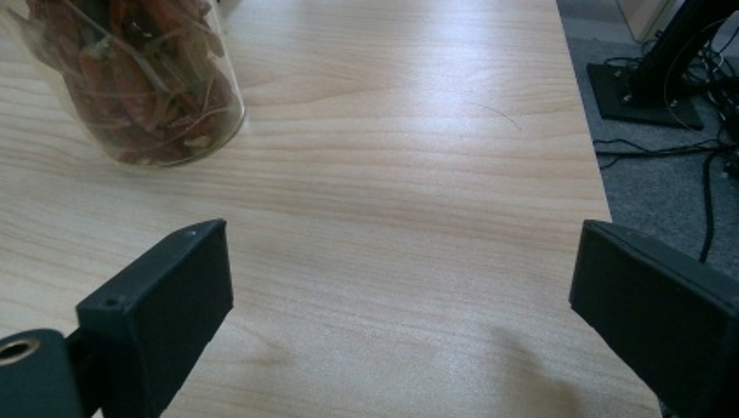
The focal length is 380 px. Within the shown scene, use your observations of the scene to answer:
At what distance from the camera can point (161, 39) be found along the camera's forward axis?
0.12 meters

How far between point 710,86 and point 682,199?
0.54 m

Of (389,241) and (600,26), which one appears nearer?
(389,241)

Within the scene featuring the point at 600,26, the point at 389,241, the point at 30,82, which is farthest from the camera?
the point at 600,26

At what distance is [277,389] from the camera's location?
0.336ft

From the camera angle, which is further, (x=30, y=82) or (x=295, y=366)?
(x=30, y=82)

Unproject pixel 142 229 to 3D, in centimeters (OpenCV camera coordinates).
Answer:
(-8.1, 0.7, 13.4)

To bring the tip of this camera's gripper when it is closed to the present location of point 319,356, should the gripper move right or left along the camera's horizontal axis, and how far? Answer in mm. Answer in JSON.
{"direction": "left", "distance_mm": 23}

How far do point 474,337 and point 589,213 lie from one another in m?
0.07

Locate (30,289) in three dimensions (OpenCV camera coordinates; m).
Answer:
(-0.107, 0.026, 0.119)

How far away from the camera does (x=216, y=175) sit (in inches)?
5.92

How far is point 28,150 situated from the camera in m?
0.16

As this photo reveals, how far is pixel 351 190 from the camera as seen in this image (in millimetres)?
146

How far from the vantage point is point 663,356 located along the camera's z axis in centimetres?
6.6

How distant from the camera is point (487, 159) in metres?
0.16

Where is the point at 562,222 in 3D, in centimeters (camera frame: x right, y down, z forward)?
(7.0, 0.5, 13.7)

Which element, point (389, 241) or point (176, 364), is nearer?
point (176, 364)

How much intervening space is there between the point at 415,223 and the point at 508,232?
0.108 ft

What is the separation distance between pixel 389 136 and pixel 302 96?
5.0 cm

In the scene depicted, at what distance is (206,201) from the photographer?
14.2 centimetres

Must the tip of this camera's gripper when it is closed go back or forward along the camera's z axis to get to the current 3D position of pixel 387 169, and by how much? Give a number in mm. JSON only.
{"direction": "forward", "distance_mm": 41}

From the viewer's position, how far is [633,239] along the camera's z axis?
0.07 meters

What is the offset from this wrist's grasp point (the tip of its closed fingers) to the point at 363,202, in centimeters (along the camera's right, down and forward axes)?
(-1.1, -0.9, 3.0)

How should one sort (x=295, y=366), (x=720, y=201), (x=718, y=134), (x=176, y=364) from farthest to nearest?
(x=718, y=134) > (x=720, y=201) > (x=295, y=366) > (x=176, y=364)

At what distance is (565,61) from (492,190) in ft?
0.36

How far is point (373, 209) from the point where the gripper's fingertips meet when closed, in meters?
0.03

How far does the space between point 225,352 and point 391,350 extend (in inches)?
1.87
